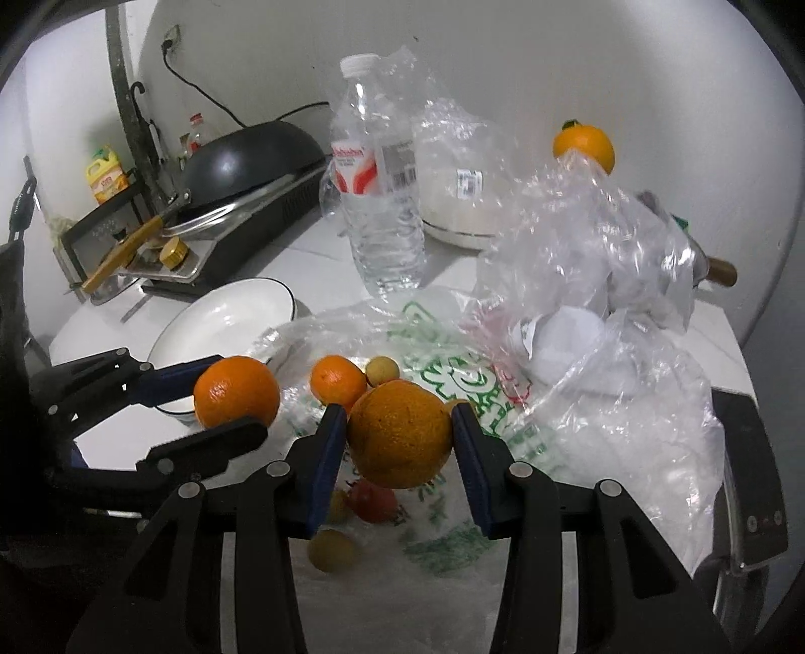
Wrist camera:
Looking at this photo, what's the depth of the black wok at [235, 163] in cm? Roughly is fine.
39 centimeters
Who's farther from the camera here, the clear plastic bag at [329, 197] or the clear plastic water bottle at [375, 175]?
the clear plastic bag
